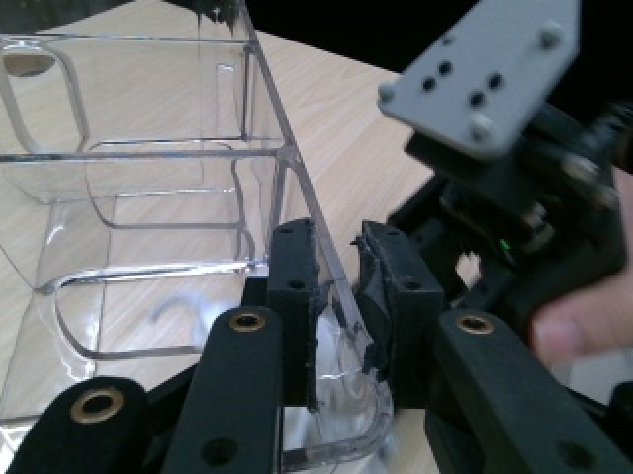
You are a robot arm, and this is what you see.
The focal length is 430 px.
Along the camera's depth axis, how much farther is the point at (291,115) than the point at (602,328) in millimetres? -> 274mm
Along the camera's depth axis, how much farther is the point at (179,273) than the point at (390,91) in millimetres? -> 119mm
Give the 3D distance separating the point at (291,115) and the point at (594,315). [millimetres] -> 329mm
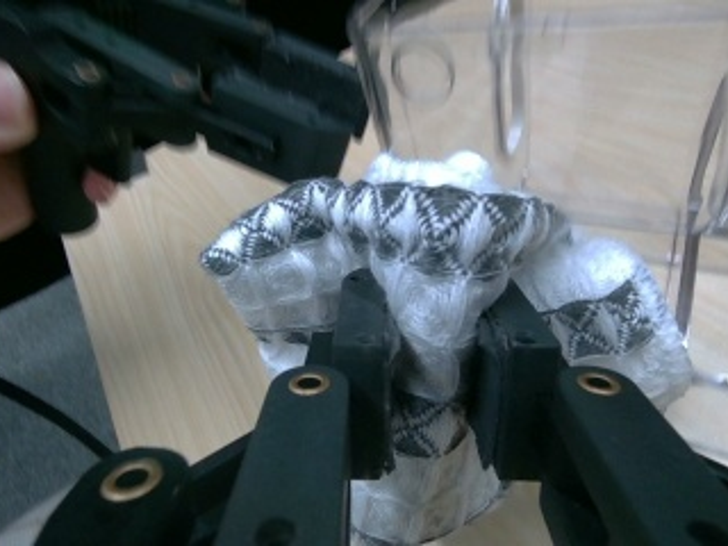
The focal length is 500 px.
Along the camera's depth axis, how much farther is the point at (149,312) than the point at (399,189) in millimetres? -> 195mm
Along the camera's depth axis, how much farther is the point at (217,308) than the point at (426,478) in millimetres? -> 178mm
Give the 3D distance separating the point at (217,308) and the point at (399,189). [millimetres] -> 205mm
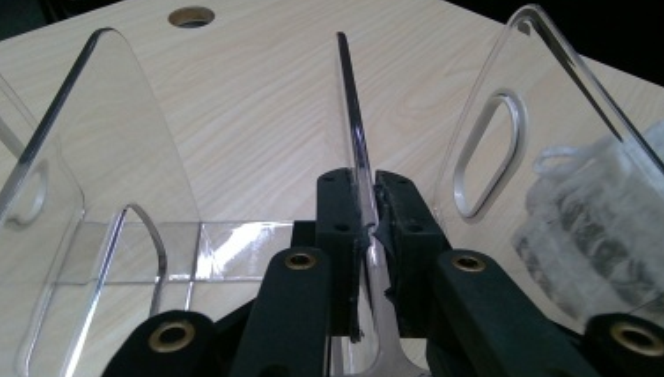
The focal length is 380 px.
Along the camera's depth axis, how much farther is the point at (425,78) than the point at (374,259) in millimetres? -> 280mm
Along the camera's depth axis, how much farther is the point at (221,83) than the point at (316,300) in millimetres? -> 281mm
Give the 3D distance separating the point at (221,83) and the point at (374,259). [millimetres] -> 302mm
